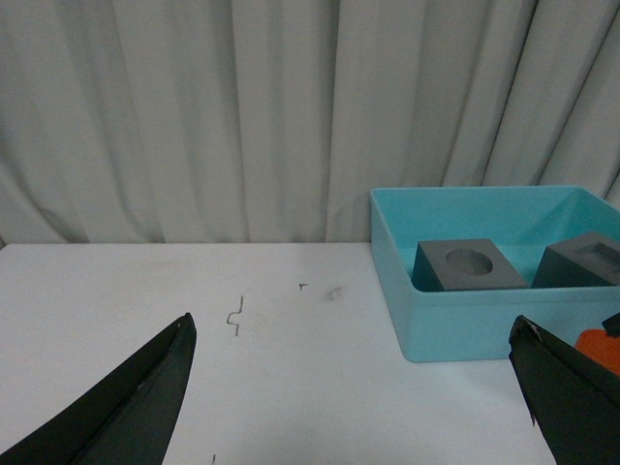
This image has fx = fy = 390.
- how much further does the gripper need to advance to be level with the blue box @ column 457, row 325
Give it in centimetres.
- Around 20.5 cm
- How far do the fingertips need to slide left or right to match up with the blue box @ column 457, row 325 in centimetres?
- 13.6 cm to the right
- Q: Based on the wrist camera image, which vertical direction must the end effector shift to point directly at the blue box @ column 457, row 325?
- Down
